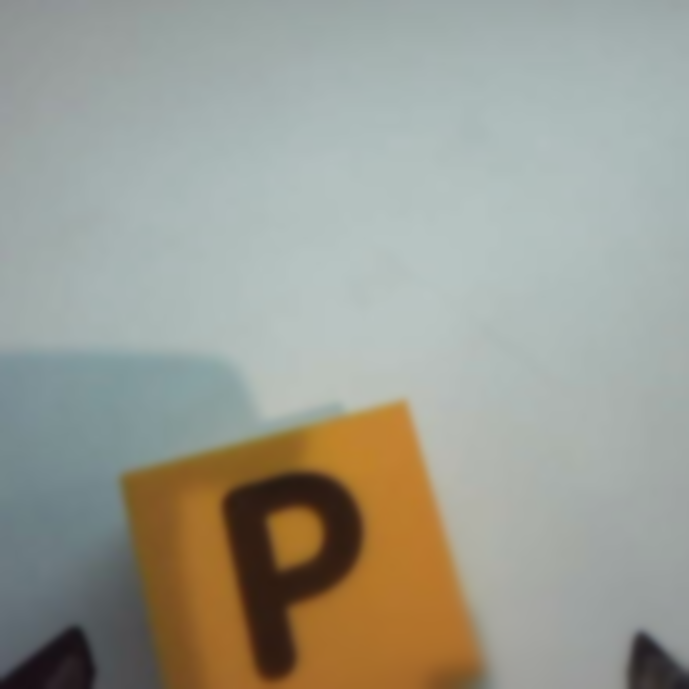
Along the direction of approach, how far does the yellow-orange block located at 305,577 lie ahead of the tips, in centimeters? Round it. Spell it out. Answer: two centimetres
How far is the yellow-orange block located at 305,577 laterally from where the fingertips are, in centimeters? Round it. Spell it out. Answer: one centimetre to the left
